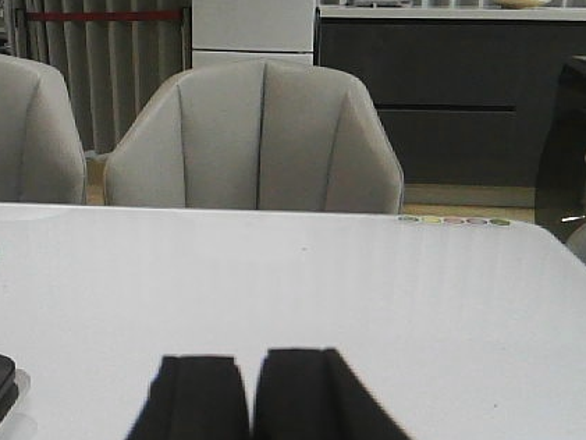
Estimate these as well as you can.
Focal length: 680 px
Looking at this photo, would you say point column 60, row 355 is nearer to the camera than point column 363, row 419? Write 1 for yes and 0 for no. 0
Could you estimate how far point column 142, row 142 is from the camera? 1105 millimeters
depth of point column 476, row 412 486 millimeters
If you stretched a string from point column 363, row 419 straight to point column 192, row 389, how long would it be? 28 millimeters
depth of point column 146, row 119 1121 millimeters
